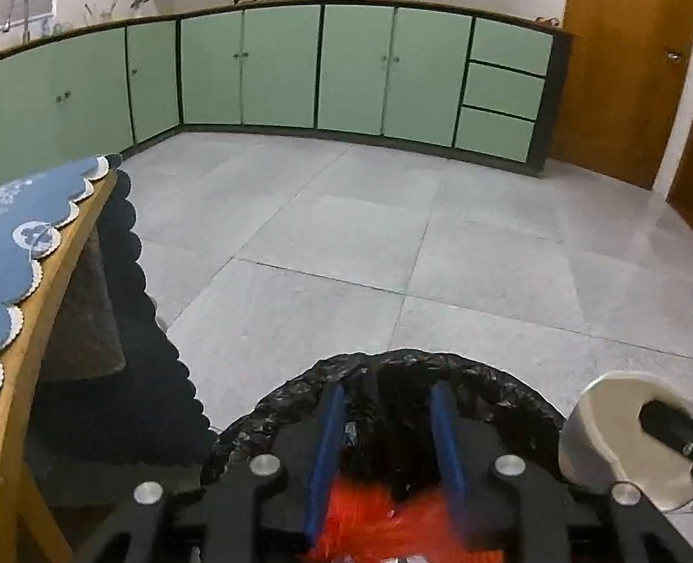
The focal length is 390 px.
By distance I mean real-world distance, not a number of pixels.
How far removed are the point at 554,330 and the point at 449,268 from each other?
13.55 inches

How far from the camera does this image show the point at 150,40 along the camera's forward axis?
1689mm

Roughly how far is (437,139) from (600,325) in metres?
1.29

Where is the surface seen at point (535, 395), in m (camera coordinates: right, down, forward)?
(0.188, 0.114, 0.346)

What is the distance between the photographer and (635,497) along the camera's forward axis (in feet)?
0.17

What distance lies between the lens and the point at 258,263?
41.57 inches

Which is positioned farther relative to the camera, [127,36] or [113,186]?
[127,36]

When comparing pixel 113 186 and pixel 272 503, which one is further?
pixel 113 186

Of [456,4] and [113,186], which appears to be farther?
[456,4]

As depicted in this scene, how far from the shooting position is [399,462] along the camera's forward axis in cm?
37.8

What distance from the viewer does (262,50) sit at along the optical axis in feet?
5.98

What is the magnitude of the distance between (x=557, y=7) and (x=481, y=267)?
6.126 ft

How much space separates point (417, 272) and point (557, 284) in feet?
1.43

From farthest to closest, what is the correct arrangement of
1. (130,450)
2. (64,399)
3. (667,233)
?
1. (667,233)
2. (130,450)
3. (64,399)

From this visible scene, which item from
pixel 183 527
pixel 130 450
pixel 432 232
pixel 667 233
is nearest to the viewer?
pixel 183 527

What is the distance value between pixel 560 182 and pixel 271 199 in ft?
4.83

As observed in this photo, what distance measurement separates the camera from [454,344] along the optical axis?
32.77 inches

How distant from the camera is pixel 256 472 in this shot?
0.07 m

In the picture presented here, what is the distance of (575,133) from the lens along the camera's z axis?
6.667ft

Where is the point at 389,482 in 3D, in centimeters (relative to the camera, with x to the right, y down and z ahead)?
(4.3, 21.6, 37.8)

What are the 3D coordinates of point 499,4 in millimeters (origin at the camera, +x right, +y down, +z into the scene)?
(840, -1657, 1735)

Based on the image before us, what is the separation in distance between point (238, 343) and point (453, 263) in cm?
63.8

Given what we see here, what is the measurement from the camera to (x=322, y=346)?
81.8 centimetres
